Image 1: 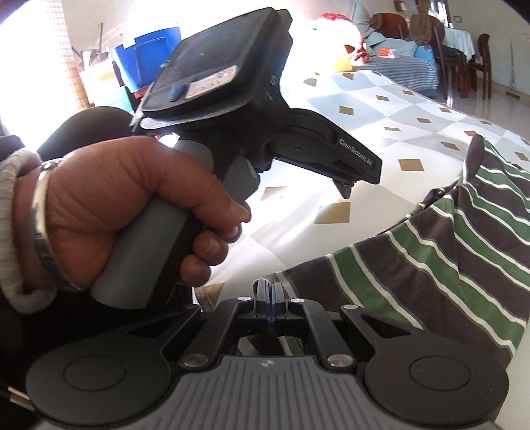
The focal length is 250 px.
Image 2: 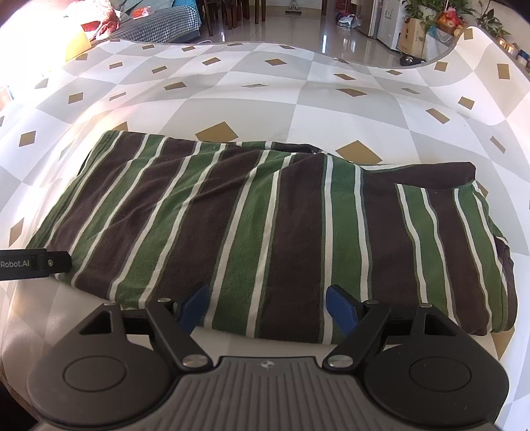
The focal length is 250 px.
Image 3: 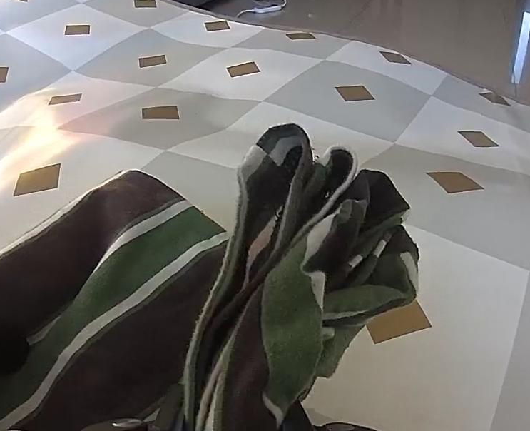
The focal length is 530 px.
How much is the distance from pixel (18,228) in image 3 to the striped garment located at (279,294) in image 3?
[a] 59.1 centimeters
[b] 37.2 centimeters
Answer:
[b]
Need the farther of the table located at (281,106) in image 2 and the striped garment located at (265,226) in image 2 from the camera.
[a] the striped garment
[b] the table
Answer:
[b]
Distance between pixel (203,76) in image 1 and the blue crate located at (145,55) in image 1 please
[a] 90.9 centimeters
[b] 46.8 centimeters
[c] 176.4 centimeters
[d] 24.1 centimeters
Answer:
[a]
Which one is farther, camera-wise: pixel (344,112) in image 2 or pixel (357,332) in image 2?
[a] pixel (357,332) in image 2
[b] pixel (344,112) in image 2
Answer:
[b]
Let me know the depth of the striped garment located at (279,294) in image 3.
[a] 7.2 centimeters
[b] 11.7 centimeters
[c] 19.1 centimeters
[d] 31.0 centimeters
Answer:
[b]
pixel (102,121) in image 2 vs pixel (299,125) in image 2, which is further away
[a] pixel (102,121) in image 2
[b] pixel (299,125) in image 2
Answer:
[a]
